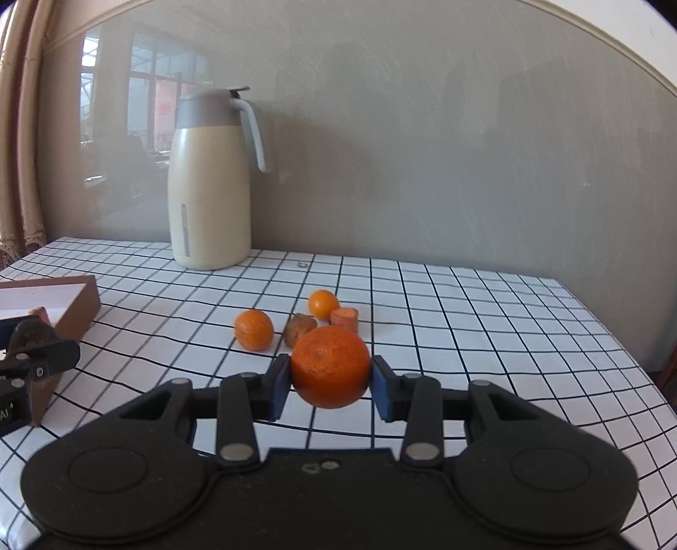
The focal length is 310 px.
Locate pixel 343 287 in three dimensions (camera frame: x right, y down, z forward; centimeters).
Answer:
(1.7, -0.1, 44.5)

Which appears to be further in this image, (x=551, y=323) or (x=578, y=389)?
(x=551, y=323)

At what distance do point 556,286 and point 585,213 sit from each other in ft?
0.567

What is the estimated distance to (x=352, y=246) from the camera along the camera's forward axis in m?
0.563

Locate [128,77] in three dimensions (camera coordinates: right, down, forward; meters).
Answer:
(-0.429, -0.447, 0.450)

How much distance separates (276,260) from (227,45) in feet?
1.367

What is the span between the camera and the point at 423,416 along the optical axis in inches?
2.81

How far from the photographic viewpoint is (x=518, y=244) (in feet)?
1.716

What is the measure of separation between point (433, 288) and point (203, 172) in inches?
14.85

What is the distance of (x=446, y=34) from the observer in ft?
1.254

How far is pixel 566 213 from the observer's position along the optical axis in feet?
1.581

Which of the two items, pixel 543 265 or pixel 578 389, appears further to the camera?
pixel 543 265

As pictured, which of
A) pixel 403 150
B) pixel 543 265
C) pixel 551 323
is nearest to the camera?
pixel 551 323

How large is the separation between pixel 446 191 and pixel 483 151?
0.103m

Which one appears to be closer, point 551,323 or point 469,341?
point 469,341

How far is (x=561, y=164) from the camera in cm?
44.6

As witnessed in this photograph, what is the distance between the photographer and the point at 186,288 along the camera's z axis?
412 millimetres

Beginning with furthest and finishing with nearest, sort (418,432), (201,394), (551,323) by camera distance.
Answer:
1. (551,323)
2. (201,394)
3. (418,432)

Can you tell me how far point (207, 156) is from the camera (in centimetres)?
39.4

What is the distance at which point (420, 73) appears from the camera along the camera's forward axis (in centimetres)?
42.2

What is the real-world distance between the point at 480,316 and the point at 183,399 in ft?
1.303

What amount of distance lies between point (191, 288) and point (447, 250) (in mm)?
435

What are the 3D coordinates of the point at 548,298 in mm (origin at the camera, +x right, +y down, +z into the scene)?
(371, 18, 448)
